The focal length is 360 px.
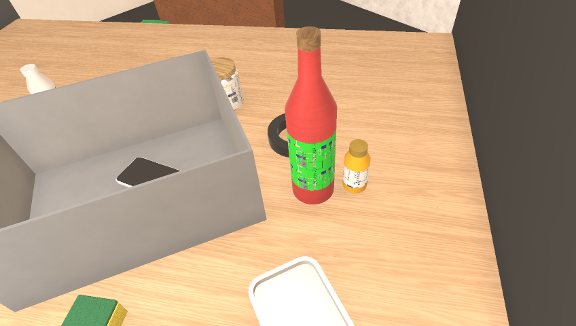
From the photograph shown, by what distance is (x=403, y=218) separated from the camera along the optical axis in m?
0.597

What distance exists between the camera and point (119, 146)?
2.472 feet

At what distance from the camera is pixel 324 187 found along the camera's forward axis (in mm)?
601

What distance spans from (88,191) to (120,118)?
153mm

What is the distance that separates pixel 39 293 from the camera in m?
0.526

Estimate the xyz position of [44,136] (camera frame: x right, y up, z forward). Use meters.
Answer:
(-0.462, 0.050, 0.678)

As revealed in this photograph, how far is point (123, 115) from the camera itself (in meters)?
0.709

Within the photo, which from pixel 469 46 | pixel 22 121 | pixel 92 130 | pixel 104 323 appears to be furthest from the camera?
pixel 469 46

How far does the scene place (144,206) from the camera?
485 mm

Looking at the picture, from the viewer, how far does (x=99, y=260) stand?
1.723 feet

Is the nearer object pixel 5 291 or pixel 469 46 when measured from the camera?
pixel 5 291

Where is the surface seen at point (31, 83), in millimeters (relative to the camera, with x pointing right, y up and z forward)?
(-540, 167, 752)

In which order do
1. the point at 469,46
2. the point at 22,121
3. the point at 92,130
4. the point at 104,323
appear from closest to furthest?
the point at 104,323 < the point at 22,121 < the point at 92,130 < the point at 469,46

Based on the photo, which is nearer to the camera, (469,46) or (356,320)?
(356,320)

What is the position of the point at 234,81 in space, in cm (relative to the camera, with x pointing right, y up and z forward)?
(-11.7, 17.7, 77.1)

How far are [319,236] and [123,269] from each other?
1.031 ft

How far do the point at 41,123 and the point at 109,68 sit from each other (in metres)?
0.386

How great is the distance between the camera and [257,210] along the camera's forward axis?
1.923 ft

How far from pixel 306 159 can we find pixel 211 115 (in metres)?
0.326

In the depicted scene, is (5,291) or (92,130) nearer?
(5,291)

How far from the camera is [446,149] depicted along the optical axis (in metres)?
0.696

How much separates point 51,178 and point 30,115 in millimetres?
138

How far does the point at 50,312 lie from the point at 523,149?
715 mm
